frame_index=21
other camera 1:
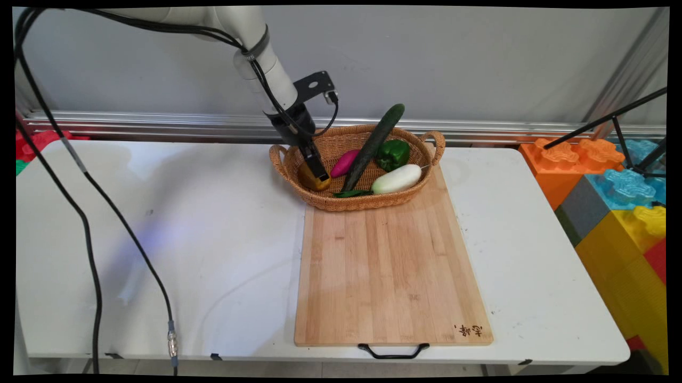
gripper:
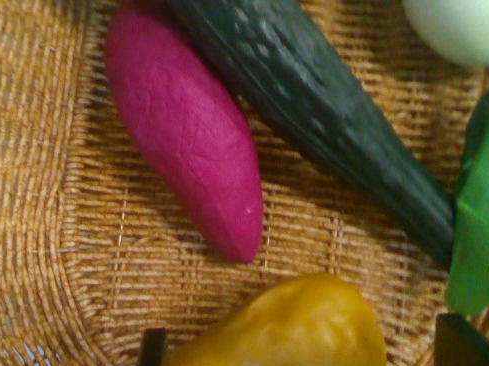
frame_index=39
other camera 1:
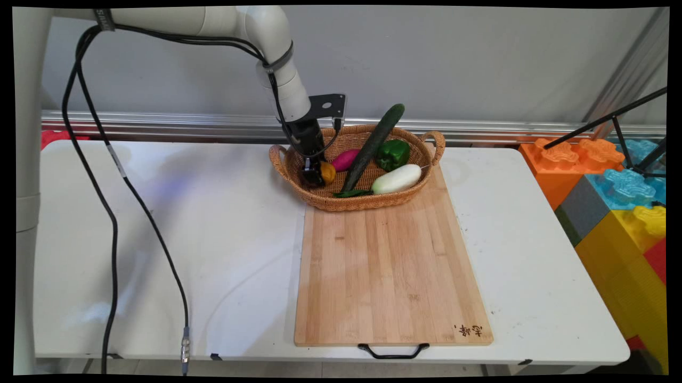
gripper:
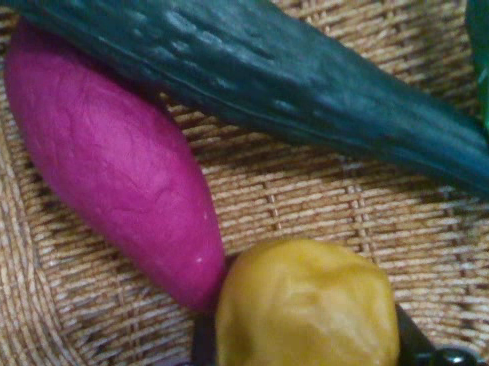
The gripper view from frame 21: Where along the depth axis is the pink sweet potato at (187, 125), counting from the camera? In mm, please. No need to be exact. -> 208 millimetres
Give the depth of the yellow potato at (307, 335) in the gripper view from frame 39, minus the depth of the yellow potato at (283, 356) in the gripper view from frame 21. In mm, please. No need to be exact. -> -46 millimetres
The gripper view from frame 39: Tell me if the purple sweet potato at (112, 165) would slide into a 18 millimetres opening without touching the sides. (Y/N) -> N
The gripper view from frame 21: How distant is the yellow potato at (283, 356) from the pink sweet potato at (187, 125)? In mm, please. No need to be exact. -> 85 millimetres
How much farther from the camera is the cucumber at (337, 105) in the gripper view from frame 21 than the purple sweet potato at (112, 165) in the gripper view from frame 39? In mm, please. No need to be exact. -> 39 millimetres
